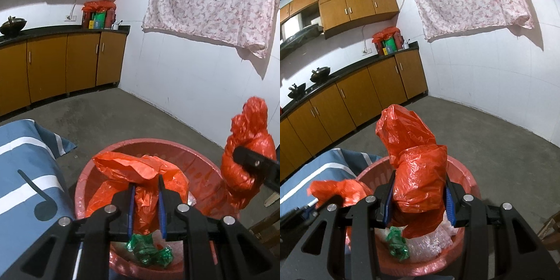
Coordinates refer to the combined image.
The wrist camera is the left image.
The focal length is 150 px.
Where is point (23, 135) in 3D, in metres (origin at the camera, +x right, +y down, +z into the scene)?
(-0.265, -0.011, 0.267)

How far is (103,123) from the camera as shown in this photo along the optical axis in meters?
1.245

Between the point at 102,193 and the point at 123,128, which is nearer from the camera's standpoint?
the point at 102,193

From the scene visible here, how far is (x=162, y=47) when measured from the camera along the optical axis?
4.213 feet

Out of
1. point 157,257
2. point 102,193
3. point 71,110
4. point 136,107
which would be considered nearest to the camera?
point 102,193

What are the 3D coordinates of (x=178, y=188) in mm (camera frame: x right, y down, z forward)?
(33, 42, 122)

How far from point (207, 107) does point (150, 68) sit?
2.398 feet

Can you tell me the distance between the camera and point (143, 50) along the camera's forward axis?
4.781 feet

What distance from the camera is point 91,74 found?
1550 millimetres

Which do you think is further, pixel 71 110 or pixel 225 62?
pixel 71 110

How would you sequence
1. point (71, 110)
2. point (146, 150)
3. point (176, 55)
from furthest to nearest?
1. point (71, 110)
2. point (176, 55)
3. point (146, 150)

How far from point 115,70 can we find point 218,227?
1.959 m

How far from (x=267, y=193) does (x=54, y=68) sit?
7.457ft

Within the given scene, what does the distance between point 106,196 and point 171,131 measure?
123.8 cm

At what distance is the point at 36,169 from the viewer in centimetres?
21.1

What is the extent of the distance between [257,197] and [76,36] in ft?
7.051

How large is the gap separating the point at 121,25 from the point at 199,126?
1.548 meters

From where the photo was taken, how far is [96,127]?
46.44 inches

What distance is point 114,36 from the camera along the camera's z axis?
1.428 meters

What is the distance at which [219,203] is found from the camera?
9.54 inches

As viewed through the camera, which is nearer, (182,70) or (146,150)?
(146,150)

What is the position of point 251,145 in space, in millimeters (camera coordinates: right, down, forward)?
(112, 5, 122)

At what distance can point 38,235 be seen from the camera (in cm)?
12.9
